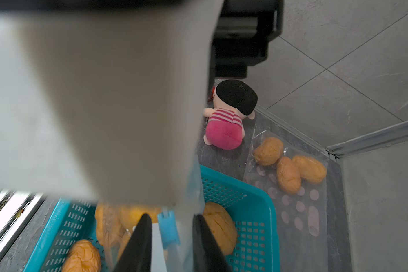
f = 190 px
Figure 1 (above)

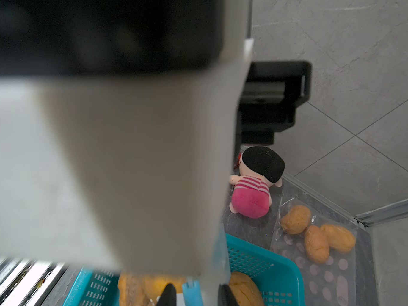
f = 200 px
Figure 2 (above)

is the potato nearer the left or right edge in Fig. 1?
right
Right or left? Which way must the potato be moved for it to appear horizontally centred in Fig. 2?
left
